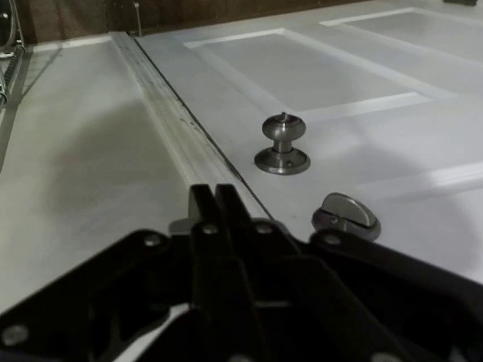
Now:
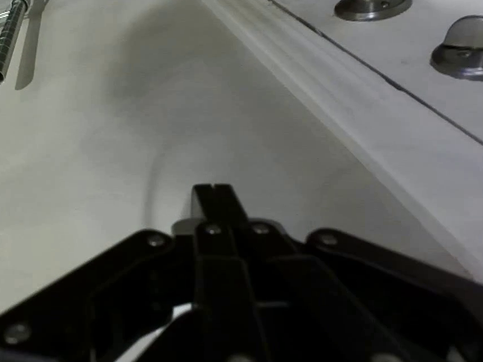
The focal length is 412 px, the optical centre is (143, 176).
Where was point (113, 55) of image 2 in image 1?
[74, 163]
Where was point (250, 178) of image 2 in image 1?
hidden
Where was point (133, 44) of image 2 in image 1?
[93, 155]
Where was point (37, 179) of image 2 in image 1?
out of view
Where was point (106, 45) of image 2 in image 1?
[70, 152]
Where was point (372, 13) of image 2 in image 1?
[281, 168]
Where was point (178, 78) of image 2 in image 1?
[125, 197]
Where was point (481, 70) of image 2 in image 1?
hidden
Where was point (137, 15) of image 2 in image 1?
[100, 127]
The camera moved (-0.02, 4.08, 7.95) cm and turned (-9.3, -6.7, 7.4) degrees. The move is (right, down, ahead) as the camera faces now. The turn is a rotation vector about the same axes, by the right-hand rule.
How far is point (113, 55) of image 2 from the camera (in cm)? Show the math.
Match in image 1: (74, 163)
Lens distortion: small
With the camera's turn undone = (74, 163) rotated by (9.3, 6.7, -7.4) degrees = (117, 102)
Disparity in y = 102 - 55 = 47 px
Pixels from centre = 102 - 176 = -74 px
Depth = (focal length * move down - pixels from centre * move ahead) / disparity = (412 * 4.08 - (-74) * 7.95) / 47 = (1680.96 - (-588.3)) / 47 = 2269.26 / 47 = 48.3 cm
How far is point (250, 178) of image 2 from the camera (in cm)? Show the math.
Match in image 1: hidden, so can't triangulate
Depth by eye ~ 28.5 cm
